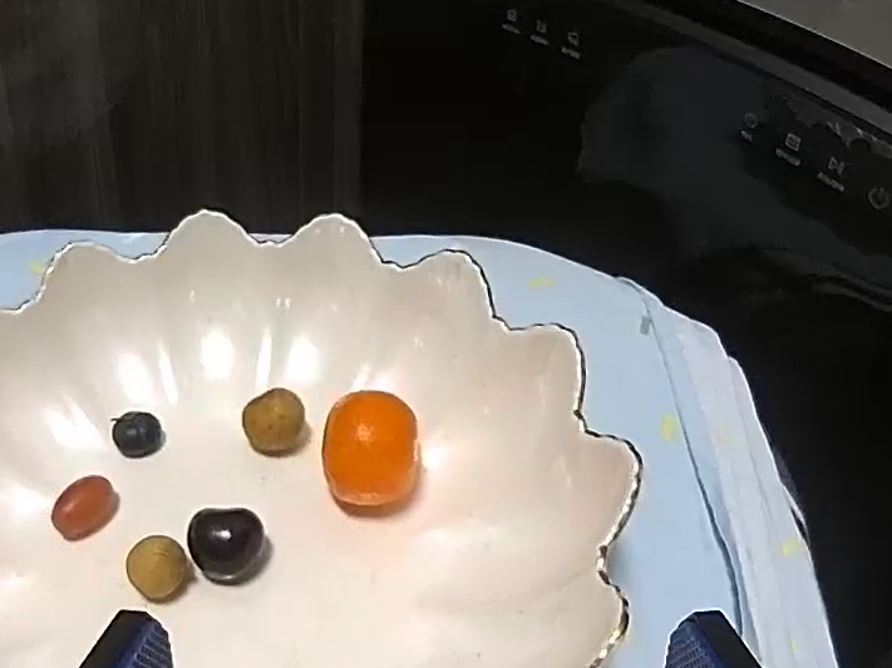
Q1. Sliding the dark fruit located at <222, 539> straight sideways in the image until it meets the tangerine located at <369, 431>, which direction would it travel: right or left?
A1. right

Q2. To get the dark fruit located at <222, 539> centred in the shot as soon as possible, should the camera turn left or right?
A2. left

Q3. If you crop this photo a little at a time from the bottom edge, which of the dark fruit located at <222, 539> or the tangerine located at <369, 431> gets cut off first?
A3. the dark fruit

